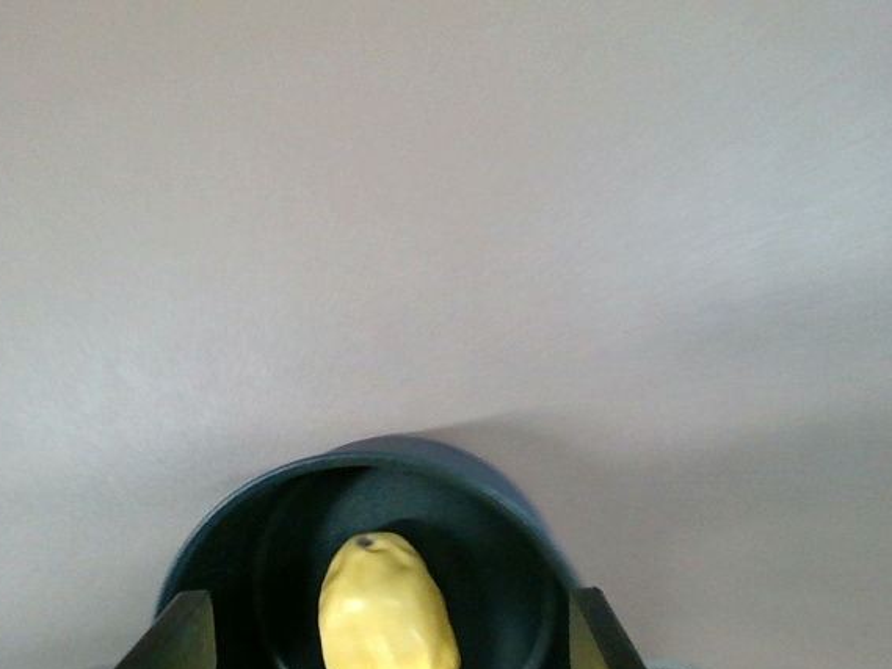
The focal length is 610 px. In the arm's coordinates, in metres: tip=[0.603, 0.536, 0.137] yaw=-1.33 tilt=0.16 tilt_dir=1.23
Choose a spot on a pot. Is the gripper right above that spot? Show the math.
Pot: at (367, 478)
Where the gripper would land: (443, 491)
Gap right in the picture ≈ -0.039 m
Gap up in the picture ≈ 0.005 m
Picture right, in the arm's axes = (cos(yaw), sin(yaw)) = (cos(-1.33), sin(-1.33)) = (0.238, -0.971)
Picture up, in the arm's axes = (-sin(yaw), cos(yaw)) = (0.971, 0.238)
Move = gap right · picture right + gap up · picture up = -0.039 · (0.238, -0.971) + 0.005 · (0.971, 0.238) = (-0.004, 0.039) m
Goal = tip + move = (0.603, 0.536) + (-0.004, 0.039) = (0.599, 0.575) m
Distance to move = √((-0.004)² + 0.039²) = 0.039 m
Lined up (within 0.02 m)? 0.039 ≥ 0.02, so no
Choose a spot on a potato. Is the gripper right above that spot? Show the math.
Potato: at (386, 640)
Where the gripper would land: (443, 491)
Gap right in the picture ≈ -0.019 m
Gap up in the picture ≈ -0.051 m
Picture right, in the arm's axes = (cos(yaw), sin(yaw)) = (cos(-1.33), sin(-1.33)) = (0.238, -0.971)
Picture up, in the arm's axes = (-sin(yaw), cos(yaw)) = (0.971, 0.238)
Move = gap right · picture right + gap up · picture up = -0.019 · (0.238, -0.971) + (-0.051) · (0.971, 0.238) = (-0.054, 0.006) m
Goal = tip + move = (0.603, 0.536) + (-0.054, 0.006) = (0.549, 0.542) m
Distance to move = √((-0.054)² + 0.006²) = 0.054 m
Lined up (within 0.02 m)? 0.054 ≥ 0.02, so no
